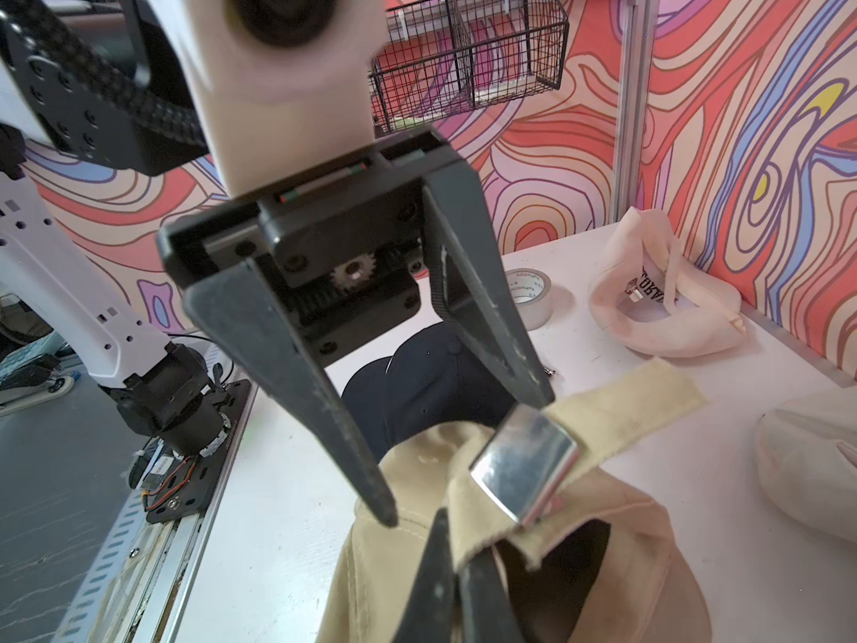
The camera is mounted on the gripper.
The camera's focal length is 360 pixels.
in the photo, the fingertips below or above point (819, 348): below
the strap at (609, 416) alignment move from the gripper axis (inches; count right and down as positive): (+1.4, -1.2)
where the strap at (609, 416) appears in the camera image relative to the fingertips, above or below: above
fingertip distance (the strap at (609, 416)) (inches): 1.8
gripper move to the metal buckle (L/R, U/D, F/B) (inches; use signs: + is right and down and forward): (+0.5, -0.9, -0.1)
